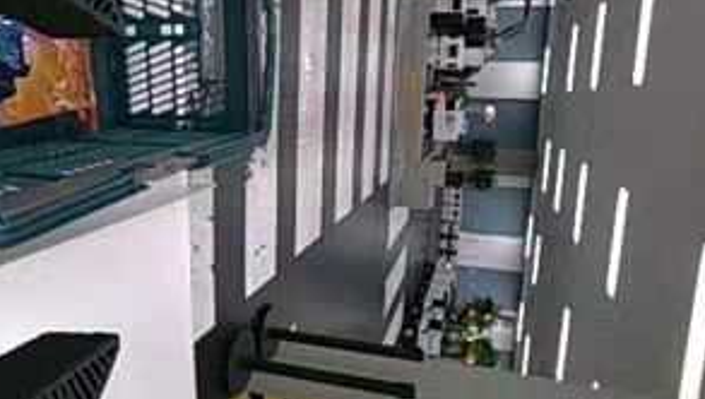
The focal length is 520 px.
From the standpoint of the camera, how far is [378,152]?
5.86m

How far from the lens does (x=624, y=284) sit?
5.78 meters

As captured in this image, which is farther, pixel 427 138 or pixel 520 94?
pixel 520 94

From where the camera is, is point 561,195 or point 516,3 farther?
point 516,3

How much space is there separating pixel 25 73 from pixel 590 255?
787.2cm

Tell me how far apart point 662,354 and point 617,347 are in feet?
4.54

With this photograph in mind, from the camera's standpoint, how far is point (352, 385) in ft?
7.95

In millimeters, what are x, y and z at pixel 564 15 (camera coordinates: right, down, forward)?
(4567, -4002, 11498)

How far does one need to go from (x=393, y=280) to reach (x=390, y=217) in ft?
3.95

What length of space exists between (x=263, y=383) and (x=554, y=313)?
312.63 inches

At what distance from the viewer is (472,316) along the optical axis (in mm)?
10903

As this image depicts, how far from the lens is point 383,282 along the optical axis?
23.248 ft

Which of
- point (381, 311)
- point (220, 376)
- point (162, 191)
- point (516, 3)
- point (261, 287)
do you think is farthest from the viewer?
point (516, 3)

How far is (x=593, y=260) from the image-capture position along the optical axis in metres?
7.24

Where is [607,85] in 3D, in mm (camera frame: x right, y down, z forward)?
(3435, -1554, 7247)

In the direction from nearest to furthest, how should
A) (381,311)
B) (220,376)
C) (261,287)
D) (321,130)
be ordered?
1. (220,376)
2. (261,287)
3. (321,130)
4. (381,311)

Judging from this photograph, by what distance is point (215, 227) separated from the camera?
2278 mm

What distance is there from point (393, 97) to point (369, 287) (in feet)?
7.66

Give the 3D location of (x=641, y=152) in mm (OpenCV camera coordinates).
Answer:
(2956, -487, 5547)

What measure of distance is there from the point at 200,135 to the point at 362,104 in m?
4.51

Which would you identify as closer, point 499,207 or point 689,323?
point 689,323

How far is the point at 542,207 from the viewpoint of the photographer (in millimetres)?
12345

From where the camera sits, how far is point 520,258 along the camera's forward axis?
14.40m
